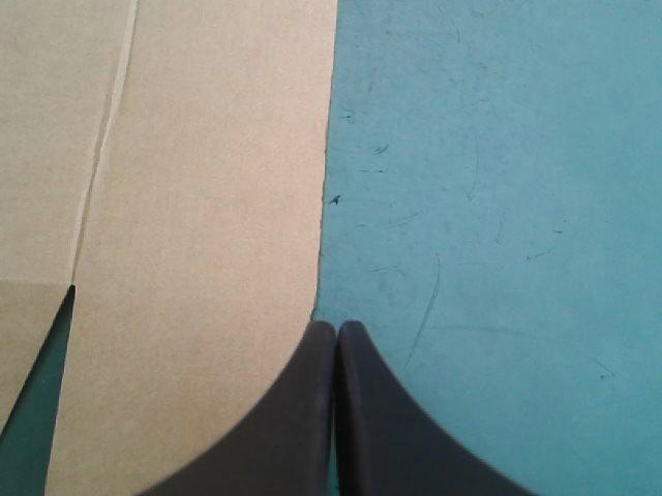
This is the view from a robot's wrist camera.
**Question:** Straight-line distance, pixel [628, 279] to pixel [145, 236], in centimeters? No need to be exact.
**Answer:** 21

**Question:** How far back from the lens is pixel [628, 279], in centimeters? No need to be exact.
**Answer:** 22

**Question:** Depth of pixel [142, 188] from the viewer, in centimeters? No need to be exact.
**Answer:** 22

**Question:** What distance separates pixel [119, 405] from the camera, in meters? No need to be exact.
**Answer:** 0.19

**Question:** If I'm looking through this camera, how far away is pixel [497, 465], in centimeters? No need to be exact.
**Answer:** 20

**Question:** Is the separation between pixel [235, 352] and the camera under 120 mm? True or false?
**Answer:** False.

